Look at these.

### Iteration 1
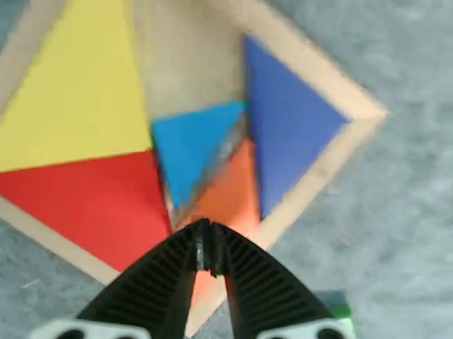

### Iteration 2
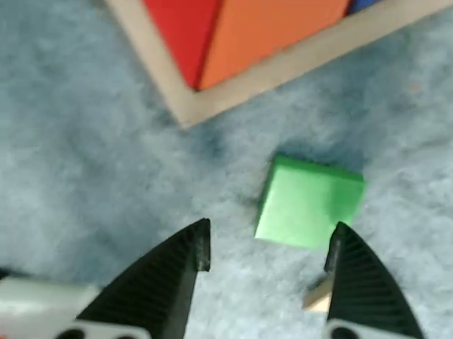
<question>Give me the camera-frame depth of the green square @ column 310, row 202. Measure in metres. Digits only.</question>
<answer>0.121</answer>
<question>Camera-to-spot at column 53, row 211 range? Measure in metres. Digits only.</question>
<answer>0.147</answer>
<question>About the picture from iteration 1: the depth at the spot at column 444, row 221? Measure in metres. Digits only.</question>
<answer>0.136</answer>
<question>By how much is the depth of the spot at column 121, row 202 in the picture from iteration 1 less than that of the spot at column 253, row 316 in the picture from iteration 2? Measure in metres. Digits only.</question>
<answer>0.038</answer>
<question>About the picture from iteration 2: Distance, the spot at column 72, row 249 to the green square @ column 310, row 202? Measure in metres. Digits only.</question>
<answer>0.113</answer>
